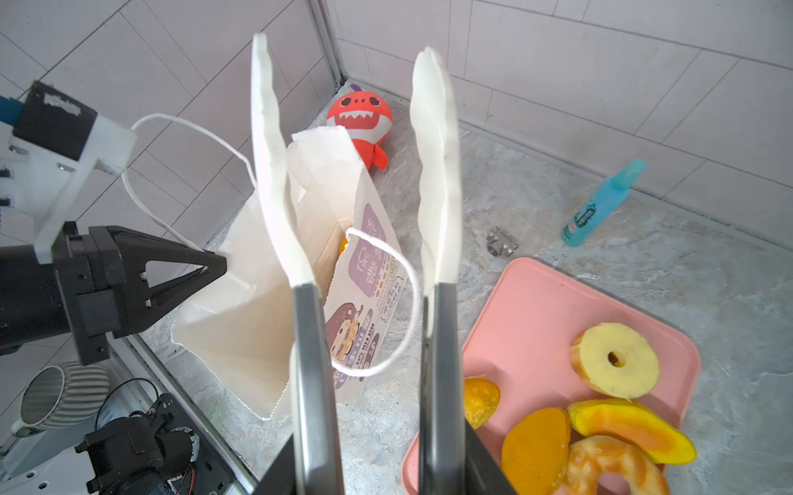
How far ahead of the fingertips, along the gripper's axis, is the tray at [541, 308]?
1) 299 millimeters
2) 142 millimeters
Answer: 1
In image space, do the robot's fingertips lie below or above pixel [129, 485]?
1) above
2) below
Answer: 1
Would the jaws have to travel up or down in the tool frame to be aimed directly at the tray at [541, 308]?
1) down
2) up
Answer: 1
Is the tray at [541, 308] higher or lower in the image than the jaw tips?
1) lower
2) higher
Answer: 2
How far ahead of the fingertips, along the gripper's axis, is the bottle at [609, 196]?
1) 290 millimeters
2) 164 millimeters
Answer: 1
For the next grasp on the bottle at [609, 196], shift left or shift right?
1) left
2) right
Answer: 2
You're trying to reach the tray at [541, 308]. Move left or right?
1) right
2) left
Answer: 1
